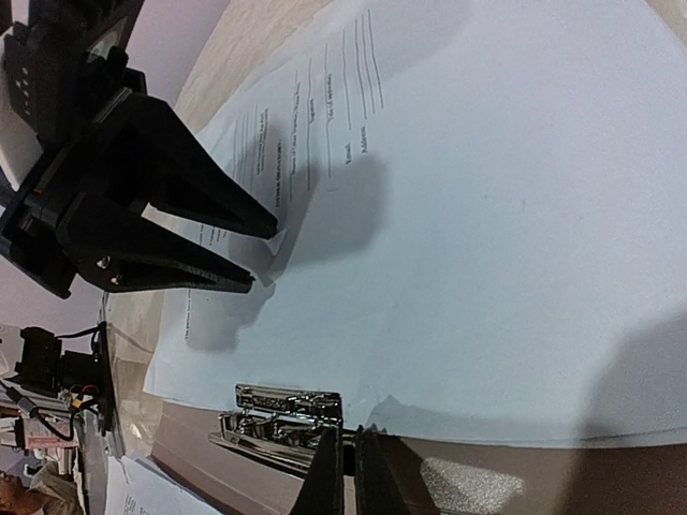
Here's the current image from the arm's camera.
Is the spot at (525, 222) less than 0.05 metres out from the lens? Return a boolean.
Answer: false
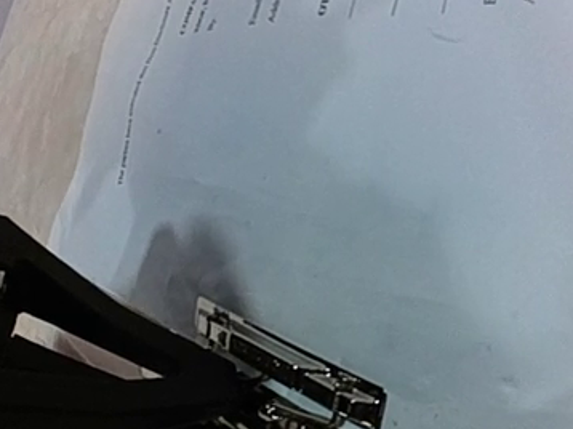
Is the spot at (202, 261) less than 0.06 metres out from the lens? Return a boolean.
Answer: false
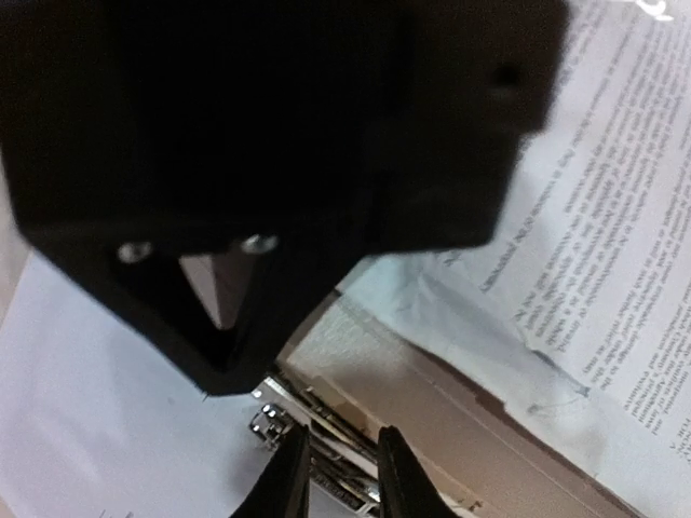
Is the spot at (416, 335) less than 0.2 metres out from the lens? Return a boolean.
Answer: true
